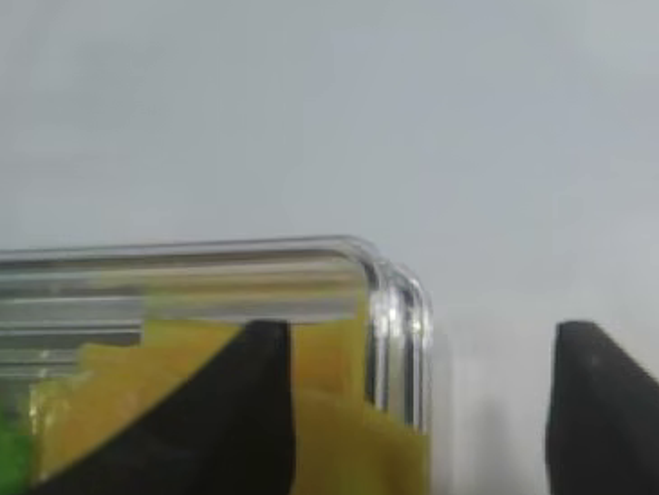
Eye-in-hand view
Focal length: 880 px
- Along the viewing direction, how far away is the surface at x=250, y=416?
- about 0.098 m
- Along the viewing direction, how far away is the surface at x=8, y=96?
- about 0.246 m
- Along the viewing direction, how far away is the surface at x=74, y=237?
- about 0.230 m
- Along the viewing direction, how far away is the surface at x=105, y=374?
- about 0.186 m
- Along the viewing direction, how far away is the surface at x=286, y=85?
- about 0.220 m
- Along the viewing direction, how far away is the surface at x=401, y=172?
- about 0.206 m
